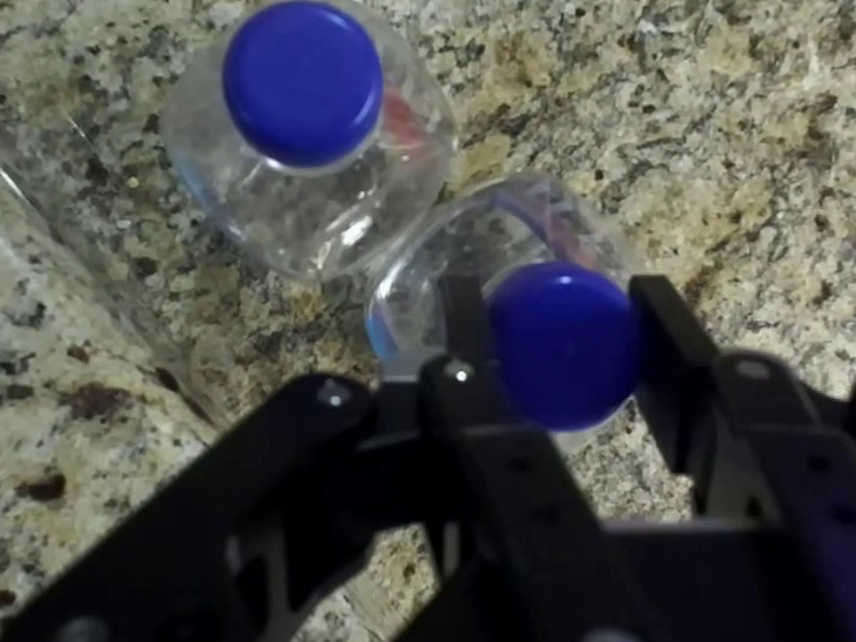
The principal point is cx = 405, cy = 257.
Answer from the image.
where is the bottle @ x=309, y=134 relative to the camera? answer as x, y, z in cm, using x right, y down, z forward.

-1.8, -2.2, 15.6

